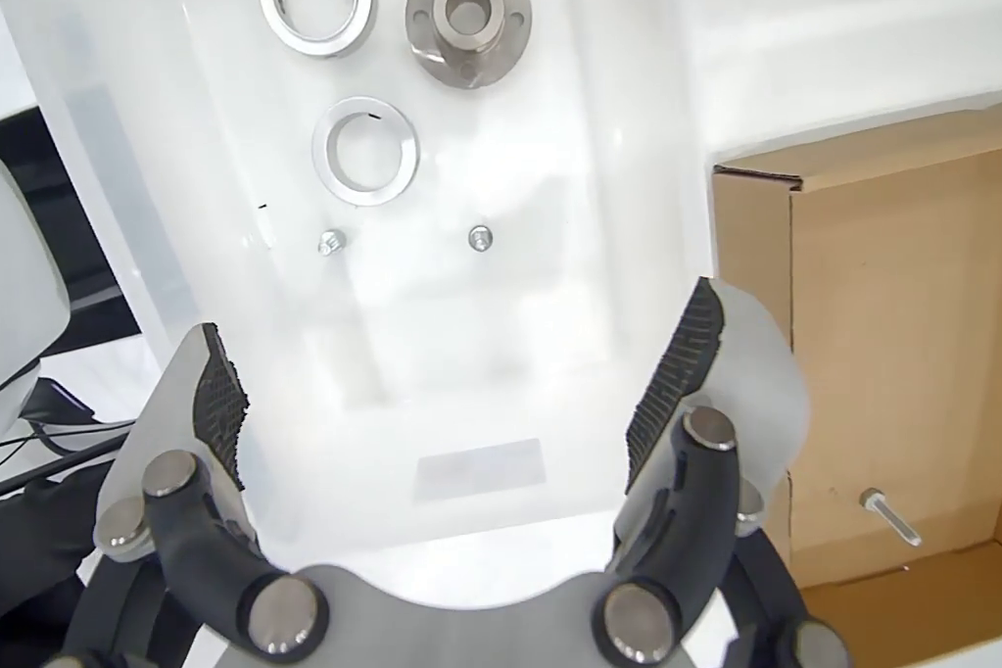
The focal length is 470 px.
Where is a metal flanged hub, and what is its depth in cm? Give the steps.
Location: (470, 12)
Edge pixels: (406, 18), (531, 18)
Span in pixels = 531 - 406 = 125 px
Real span ~ 5.5 cm
Distance = focal length * real span / span in pixels = 470 * 5.5 / 125 = 20.7 cm
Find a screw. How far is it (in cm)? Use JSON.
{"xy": [870, 500], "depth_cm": 29.2}
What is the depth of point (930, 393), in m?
0.27
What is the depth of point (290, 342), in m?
0.27
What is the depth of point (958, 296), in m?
0.25
